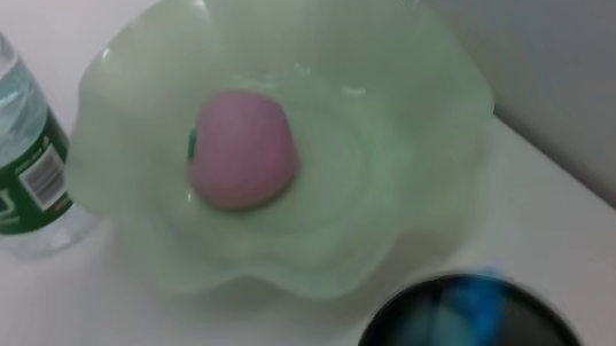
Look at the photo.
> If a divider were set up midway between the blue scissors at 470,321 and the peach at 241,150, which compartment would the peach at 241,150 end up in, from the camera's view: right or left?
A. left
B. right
A
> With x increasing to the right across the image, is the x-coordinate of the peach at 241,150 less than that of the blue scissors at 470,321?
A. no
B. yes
B
